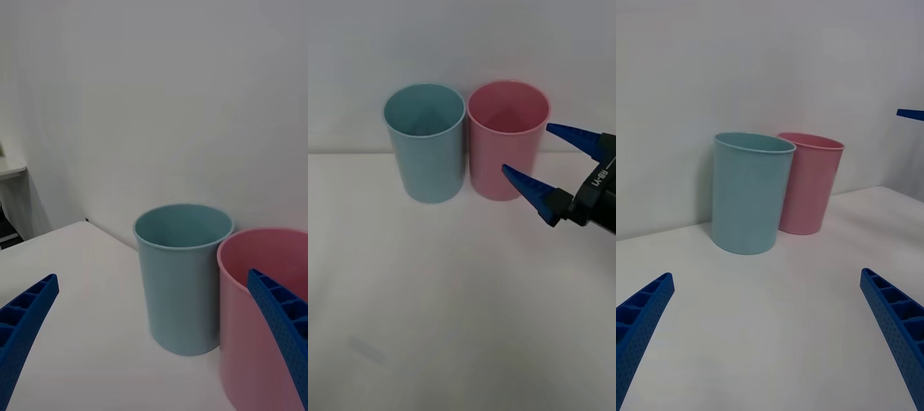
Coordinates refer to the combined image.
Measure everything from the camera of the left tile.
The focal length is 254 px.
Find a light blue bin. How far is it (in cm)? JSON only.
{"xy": [183, 277], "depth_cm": 36.3}
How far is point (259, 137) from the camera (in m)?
0.371
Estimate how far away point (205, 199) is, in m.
0.491
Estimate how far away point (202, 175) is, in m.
0.479
